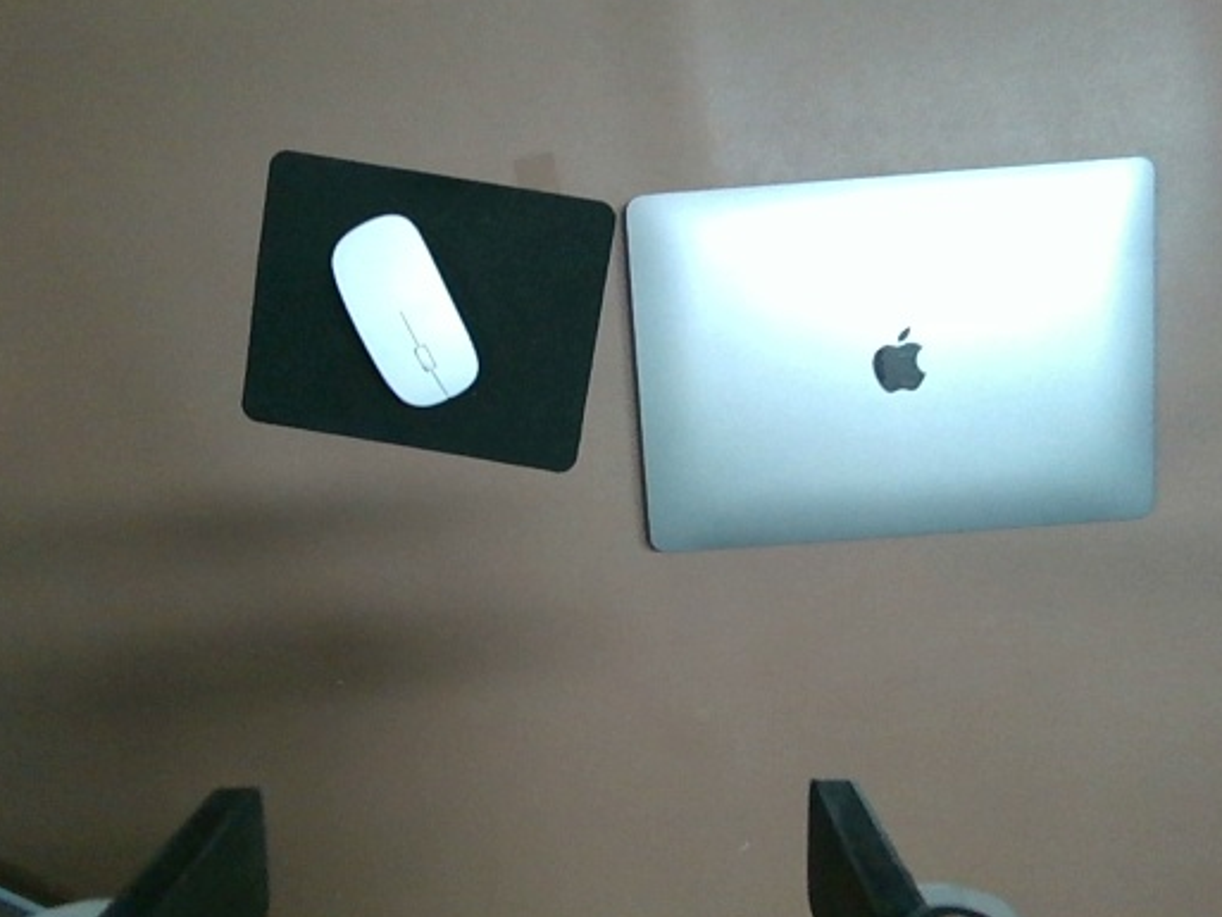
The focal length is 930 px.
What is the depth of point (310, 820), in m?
0.594
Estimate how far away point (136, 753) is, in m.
0.591
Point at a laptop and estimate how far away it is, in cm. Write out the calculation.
Pixel: (896, 356)
Opposite edges: (636, 374), (1154, 336)
Size in pixels = sqrt((1154 - 636)**2 + (374 - 336)**2) = 519 px
Physical size ~ 30.3 cm
Distance = focal length * physical size / size in pixels = 930 * 30.3 / 519 = 54.3 cm
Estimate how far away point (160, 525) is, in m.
0.570
